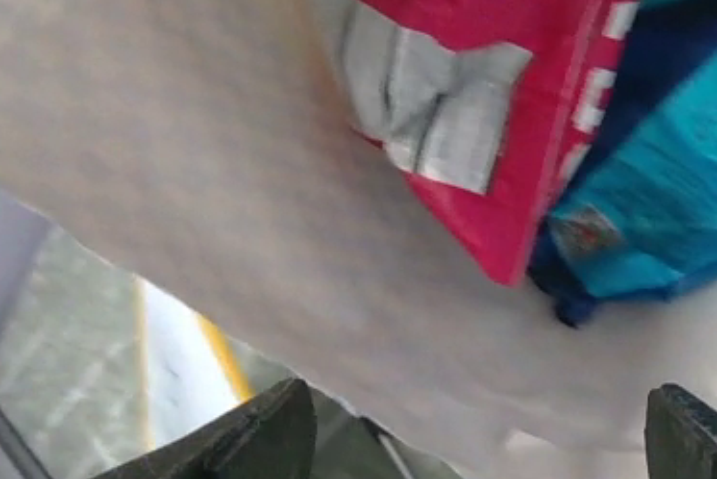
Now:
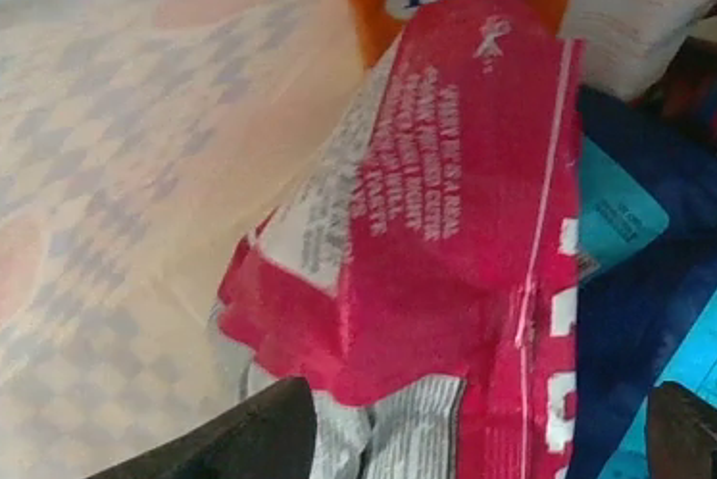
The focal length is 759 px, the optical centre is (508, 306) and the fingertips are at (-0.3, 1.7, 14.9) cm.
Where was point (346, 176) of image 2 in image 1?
out of view
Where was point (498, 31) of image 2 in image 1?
out of view
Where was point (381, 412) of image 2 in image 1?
[465, 65]
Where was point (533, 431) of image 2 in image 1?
[571, 110]
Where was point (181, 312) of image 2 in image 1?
out of view
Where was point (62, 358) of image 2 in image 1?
out of view
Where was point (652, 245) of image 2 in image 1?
out of view
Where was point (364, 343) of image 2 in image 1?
[467, 7]
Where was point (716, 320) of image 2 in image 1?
out of view
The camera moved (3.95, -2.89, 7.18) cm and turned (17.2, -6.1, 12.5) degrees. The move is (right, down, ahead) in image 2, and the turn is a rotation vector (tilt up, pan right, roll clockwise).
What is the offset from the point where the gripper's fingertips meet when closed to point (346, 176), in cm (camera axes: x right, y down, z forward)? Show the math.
In image 1: out of view, so can't triangulate
Depth by eye ≈ 19.4 cm
Right of the camera = (x − centre x) × depth / focal length = (346 − 508) × 19.4 / 759 = -4.1 cm
Down from the camera = (y − centre y) × depth / focal length = (176 − 306) × 19.4 / 759 = -3.3 cm
Offset = (right, down, depth) − fingertips = (-4.1, -3.3, 19.4) − (-0.3, 1.7, 14.9) = (-3.8, -5.0, 4.5) cm
Between the fingers? no
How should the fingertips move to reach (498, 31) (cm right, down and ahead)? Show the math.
In image 1: out of view, so can't triangulate
Depth by eye ≈ 18.7 cm
Right of the camera = (x − centre x) × depth / focal length = (498 − 508) × 18.7 / 759 = -0.2 cm
Down from the camera = (y − centre y) × depth / focal length = (31 − 306) × 18.7 / 759 = -6.8 cm
Offset = (right, down, depth) − fingertips = (-0.2, -6.8, 18.7) − (-0.3, 1.7, 14.9) = (0.1, -8.5, 3.8) cm
Between the fingers? no
